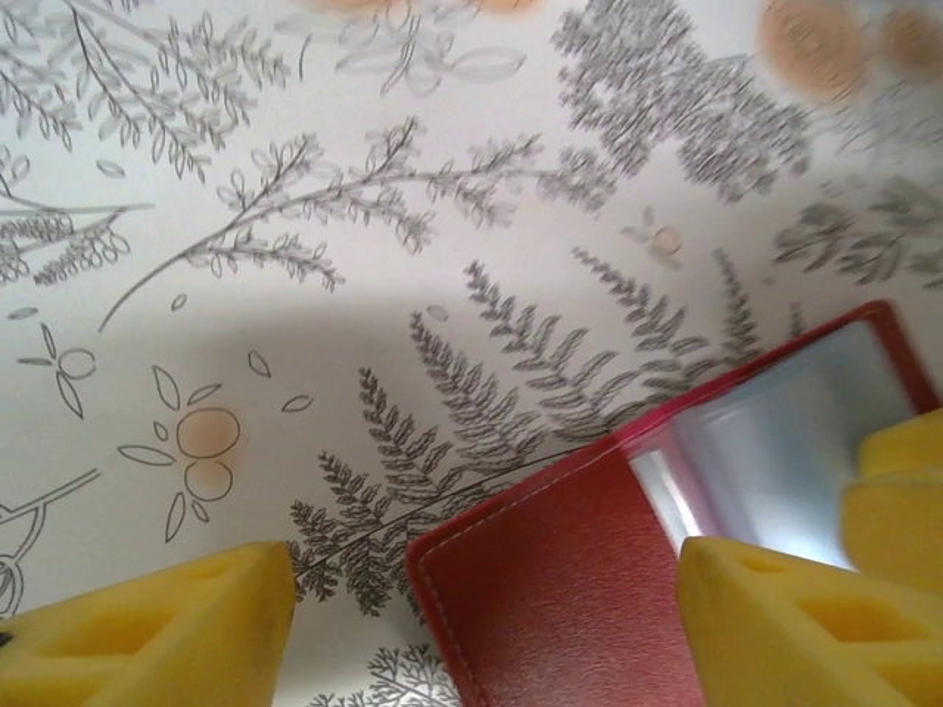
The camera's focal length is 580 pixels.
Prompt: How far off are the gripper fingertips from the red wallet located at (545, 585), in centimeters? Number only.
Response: 4.6

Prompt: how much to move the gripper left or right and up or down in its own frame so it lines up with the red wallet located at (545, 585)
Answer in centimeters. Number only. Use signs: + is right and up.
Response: 1.4, -3.4

